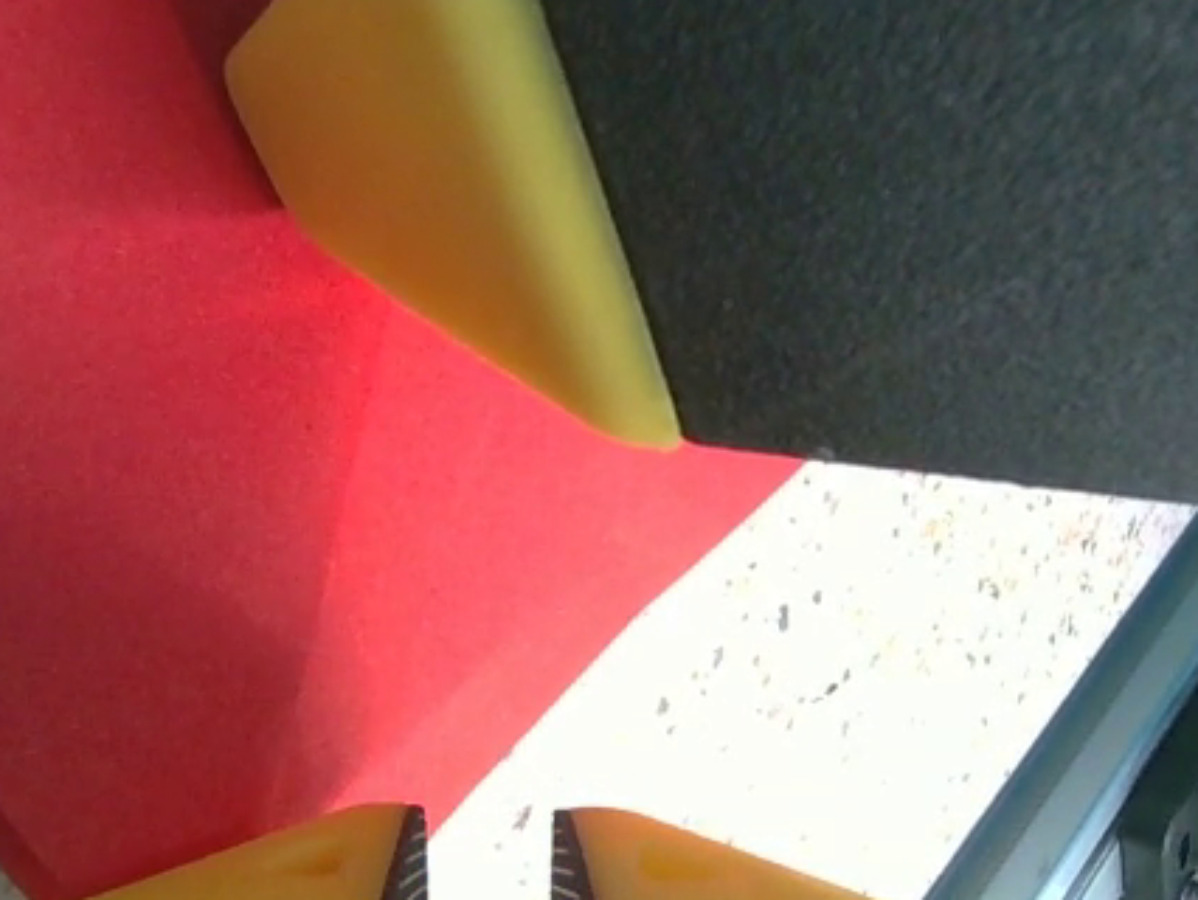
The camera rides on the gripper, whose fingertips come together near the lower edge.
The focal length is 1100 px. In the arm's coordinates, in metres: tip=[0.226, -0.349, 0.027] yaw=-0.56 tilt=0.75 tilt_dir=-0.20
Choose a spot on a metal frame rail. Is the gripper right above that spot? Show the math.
Metal frame rail: pixel (1106, 718)
Spot straight below the gripper: (372, 779)
Error right in the image: about 0.193 m
Error up in the image: about -0.055 m (as if seen from straight overhead; perspective puts the point's pixel above the landing spot)
Image right, in the arm's axes = (cos(yaw), sin(yaw)) = (cos(-0.56), sin(-0.56)) = (0.847, -0.531)
Image up, in the arm's axes = (-sin(yaw), cos(yaw)) = (0.531, 0.847)
Move = error right * image right + error up * image up = 0.193 * (0.847, -0.531) + (-0.055) * (0.531, 0.847) = (0.134, -0.149) m
New position = tip + move = (0.226, -0.349) + (0.134, -0.149) = (0.360, -0.498) m
Distance to move = sqrt(0.134^2 + (-0.149)^2) = 0.200 m
Lined up (within 0.02 m)? 0.200 >= 0.02, so no
